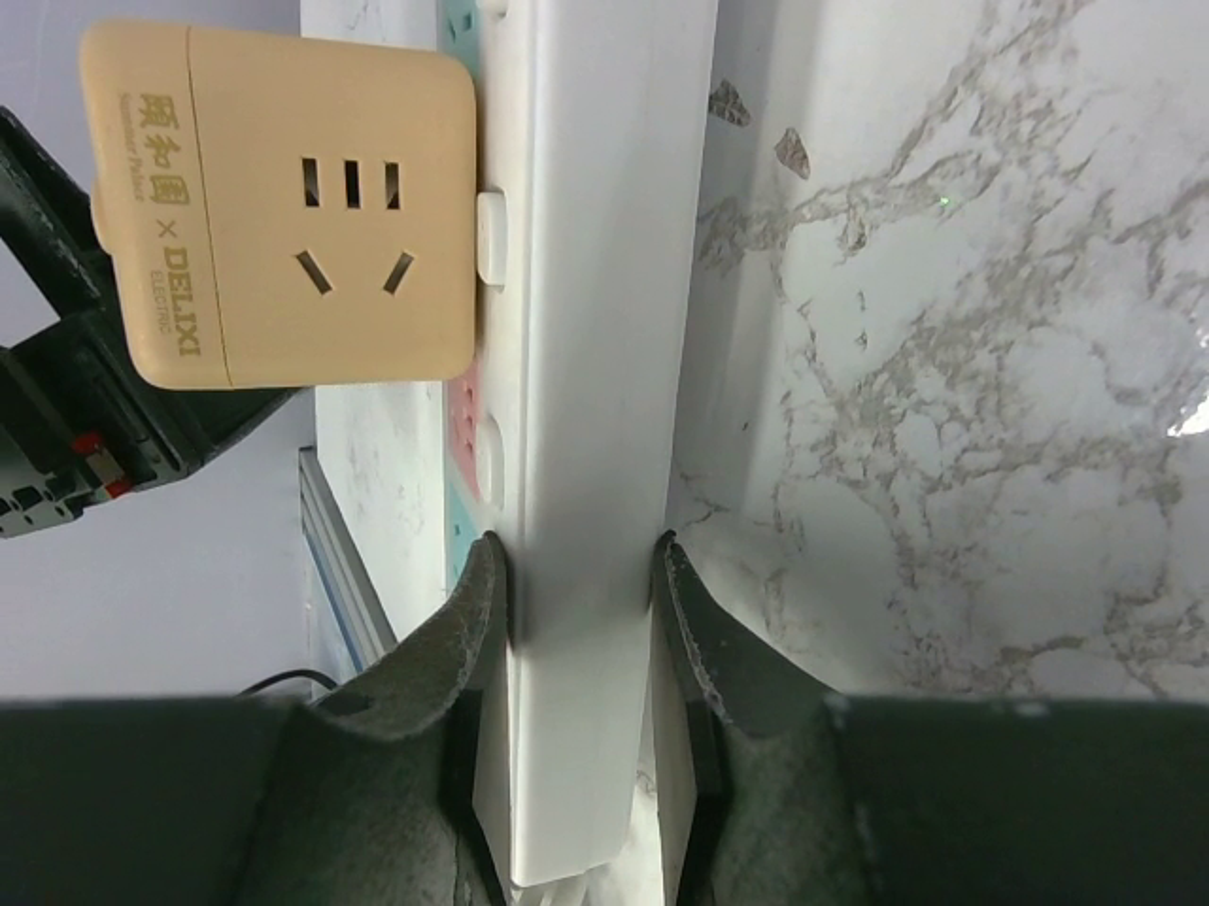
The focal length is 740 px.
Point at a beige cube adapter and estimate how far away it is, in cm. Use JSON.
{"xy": [282, 208], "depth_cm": 11.5}
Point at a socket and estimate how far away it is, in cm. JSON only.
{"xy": [605, 282], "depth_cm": 11.4}
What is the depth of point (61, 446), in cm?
20.3
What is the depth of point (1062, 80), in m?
0.084
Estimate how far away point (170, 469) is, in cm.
20.5
